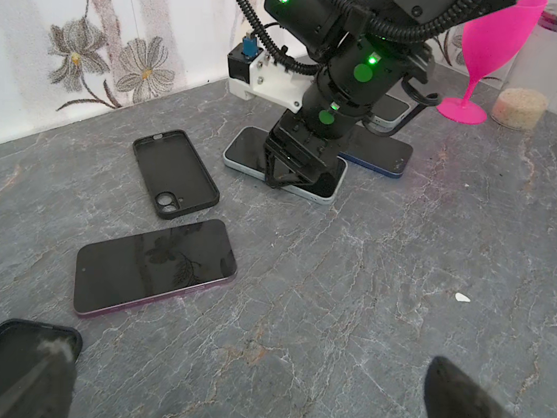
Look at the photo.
Prompt: Which of the bare phone near column 154, row 265 or the blue-cased phone near column 379, row 155 has the larger y coordinate if y increases downward in the image?
Response: The bare phone.

Prompt: Which one, the bare phone near column 154, row 265 or the blue-cased phone near column 379, row 155, is not the leftmost of the two?
Response: The blue-cased phone.

Prompt: Which direction, left or right, must x grow across the image so that the blue-cased phone near column 379, row 155 gets a smaller x than the bare phone near column 154, row 265?
Response: Left.

